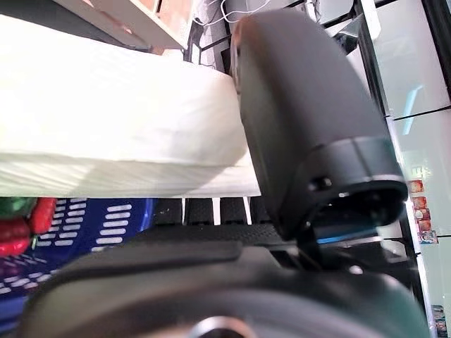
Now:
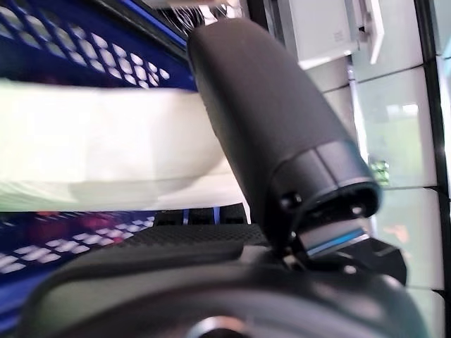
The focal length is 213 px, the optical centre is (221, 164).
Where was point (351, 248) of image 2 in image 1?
on the gripper
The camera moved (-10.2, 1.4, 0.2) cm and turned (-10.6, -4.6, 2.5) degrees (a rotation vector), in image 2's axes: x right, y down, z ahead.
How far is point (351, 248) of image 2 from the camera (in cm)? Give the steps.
In image 1: it moves with the camera, so can't triangulate
Depth by eye ≈ 5.7 cm
